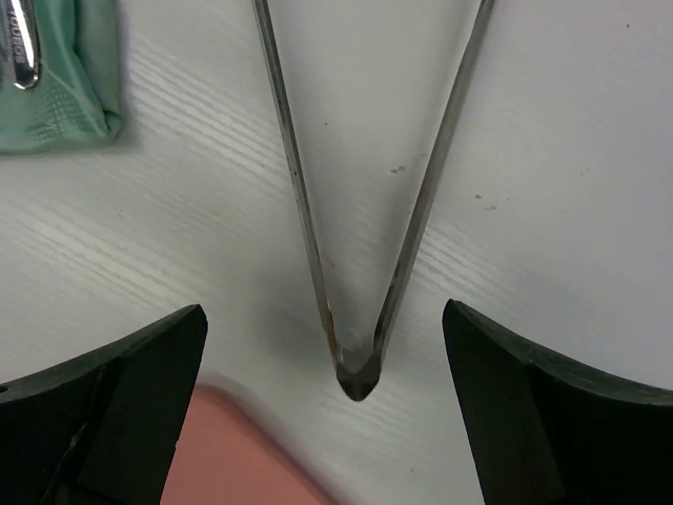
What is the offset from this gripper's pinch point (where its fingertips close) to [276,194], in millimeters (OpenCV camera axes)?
(-23, -47, 36)

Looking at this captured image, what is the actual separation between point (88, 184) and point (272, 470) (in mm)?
161

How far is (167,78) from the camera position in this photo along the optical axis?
6.96 inches

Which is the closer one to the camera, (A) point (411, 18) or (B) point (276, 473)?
(A) point (411, 18)

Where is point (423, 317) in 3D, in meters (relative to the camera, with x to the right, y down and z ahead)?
(0.040, 0.029, 0.196)

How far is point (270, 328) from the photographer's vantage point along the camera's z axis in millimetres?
195

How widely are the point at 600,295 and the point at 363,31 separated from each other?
16.3 centimetres

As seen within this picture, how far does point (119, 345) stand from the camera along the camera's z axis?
0.102m

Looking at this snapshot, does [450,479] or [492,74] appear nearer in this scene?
[492,74]

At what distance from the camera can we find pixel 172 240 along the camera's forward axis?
7.40 inches

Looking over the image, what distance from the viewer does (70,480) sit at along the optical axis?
0.074 metres

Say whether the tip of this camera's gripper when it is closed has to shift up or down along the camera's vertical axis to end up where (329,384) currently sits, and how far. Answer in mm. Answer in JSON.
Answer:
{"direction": "down", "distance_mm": 43}

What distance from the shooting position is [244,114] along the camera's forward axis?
7.09 inches

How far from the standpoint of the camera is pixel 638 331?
19.9 cm

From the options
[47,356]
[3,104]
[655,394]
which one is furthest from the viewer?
[47,356]

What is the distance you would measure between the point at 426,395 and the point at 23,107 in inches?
8.65

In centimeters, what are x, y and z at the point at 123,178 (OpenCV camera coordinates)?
(-9.5, -3.4, 18.3)

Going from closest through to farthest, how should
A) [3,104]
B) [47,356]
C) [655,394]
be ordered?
[655,394] < [3,104] < [47,356]

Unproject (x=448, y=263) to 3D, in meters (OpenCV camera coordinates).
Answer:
(0.051, 0.004, 0.192)

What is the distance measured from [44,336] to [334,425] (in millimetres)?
145

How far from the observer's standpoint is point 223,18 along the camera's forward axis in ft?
0.570

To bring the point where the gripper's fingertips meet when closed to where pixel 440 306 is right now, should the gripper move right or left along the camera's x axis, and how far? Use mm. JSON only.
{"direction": "right", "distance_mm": 53}

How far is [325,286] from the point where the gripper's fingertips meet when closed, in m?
0.044

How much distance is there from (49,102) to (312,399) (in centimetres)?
17.4

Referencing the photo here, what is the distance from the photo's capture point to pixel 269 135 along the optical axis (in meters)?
0.182

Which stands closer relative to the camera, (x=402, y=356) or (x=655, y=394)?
(x=655, y=394)

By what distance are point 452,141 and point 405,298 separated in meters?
0.074
